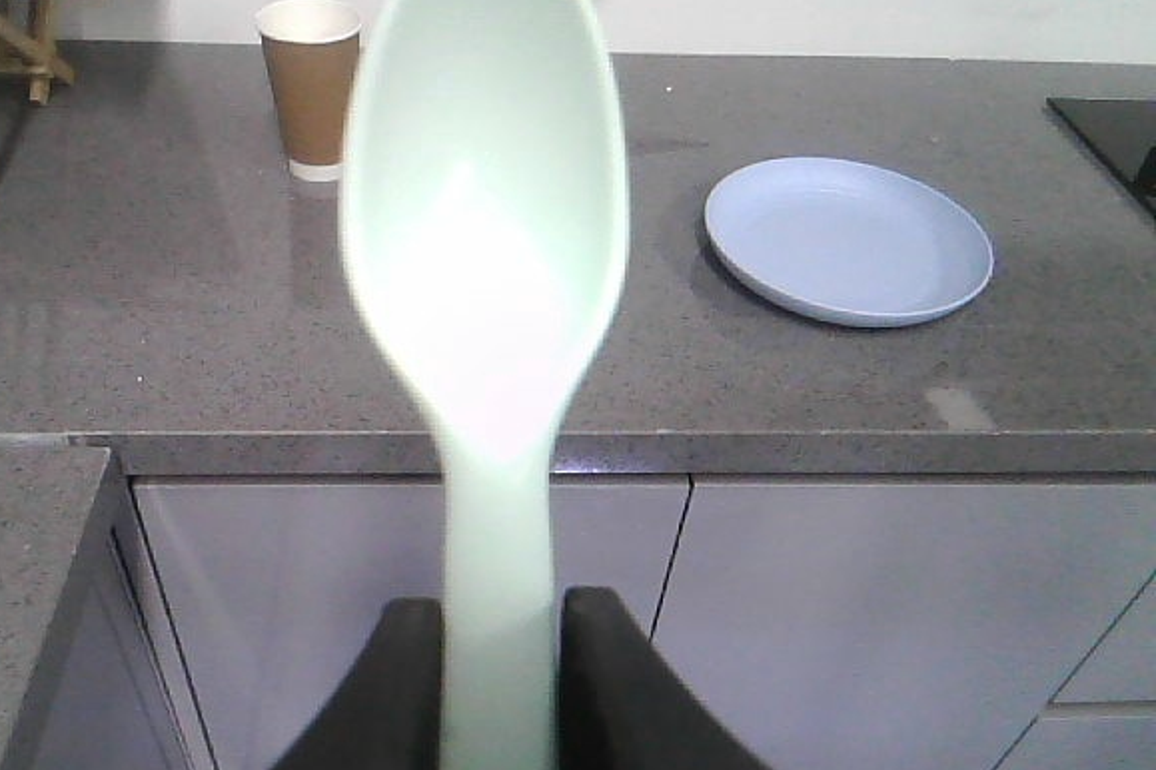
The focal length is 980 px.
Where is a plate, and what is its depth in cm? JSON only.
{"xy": [847, 244], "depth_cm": 82.0}
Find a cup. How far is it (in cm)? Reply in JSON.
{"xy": [310, 30], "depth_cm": 83.6}
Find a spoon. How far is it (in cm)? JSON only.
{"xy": [484, 194], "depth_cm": 15.7}
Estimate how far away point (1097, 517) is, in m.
0.75
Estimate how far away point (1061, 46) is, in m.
1.11
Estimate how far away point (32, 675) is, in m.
0.52
